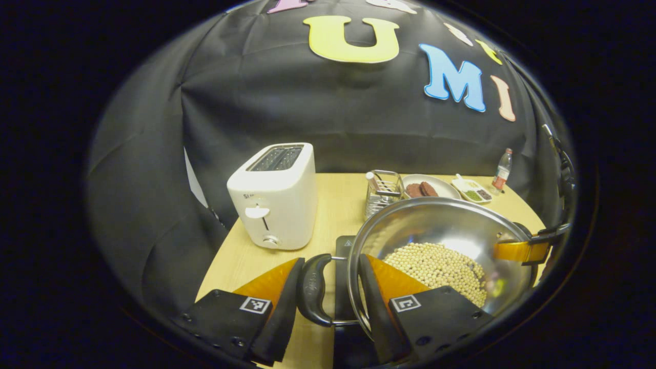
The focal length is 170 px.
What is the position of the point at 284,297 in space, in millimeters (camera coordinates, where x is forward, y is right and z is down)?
(75, -27, 76)

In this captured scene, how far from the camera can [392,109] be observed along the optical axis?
48.7 cm

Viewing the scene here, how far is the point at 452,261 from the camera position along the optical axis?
0.543 feet

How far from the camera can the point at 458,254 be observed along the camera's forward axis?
176 millimetres

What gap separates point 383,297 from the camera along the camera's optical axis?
0.230ft

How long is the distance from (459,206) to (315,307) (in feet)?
0.86

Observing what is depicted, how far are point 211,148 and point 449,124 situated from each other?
0.98 meters

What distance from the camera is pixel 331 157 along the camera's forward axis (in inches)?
23.63

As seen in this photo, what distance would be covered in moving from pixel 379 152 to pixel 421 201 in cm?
40.8

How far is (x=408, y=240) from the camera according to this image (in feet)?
0.71

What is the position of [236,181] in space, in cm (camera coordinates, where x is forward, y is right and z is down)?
(24.2, -15.3, -1.1)

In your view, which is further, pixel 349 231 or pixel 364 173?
pixel 364 173

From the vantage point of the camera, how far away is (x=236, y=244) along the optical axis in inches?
13.09

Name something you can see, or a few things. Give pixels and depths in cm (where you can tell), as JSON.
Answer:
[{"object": "wire rack", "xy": [383, 190]}, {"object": "white toaster", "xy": [274, 197], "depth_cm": 24.1}]

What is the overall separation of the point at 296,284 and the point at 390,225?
0.505 feet

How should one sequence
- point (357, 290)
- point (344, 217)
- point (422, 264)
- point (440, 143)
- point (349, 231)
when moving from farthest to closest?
point (440, 143), point (344, 217), point (349, 231), point (422, 264), point (357, 290)

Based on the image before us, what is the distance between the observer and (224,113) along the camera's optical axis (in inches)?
17.95
